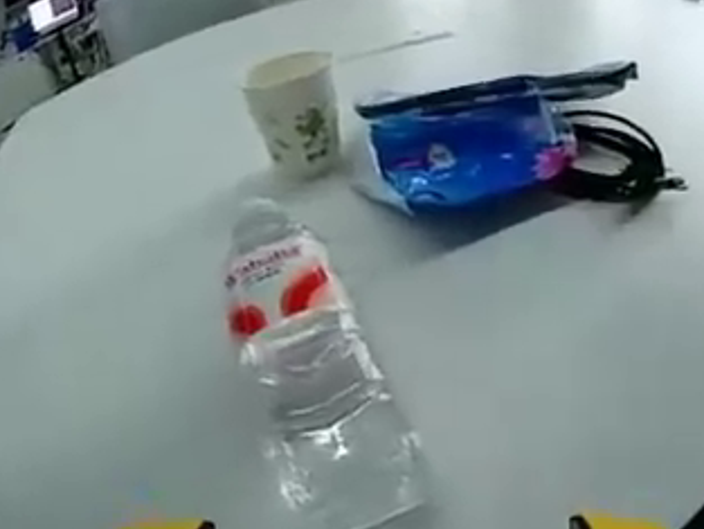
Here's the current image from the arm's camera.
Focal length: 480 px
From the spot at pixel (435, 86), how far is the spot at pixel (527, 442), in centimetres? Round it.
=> 38 cm.
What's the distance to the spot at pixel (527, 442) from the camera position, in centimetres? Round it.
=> 17 cm.
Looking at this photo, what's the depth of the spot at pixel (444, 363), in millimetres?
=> 210 mm.
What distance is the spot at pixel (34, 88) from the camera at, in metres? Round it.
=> 3.82 m.
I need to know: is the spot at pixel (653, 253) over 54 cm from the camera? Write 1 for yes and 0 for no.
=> 0
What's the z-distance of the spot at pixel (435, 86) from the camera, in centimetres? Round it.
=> 45 cm.
